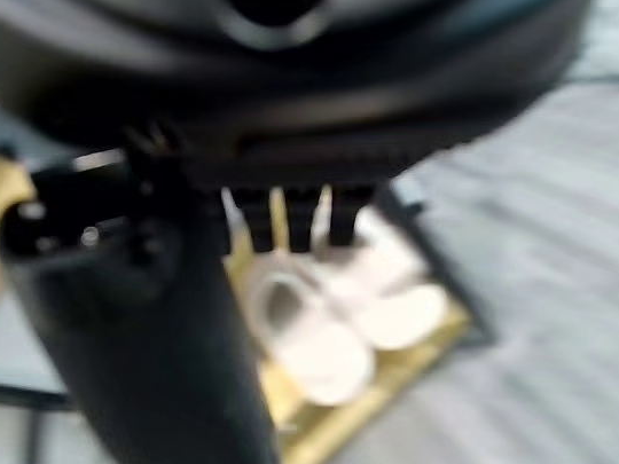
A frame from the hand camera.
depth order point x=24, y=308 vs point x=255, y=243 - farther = point x=255, y=243
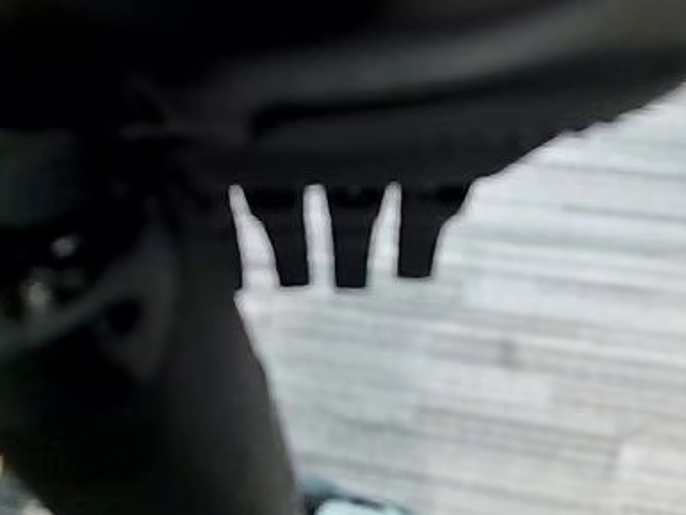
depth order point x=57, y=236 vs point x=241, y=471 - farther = point x=241, y=471
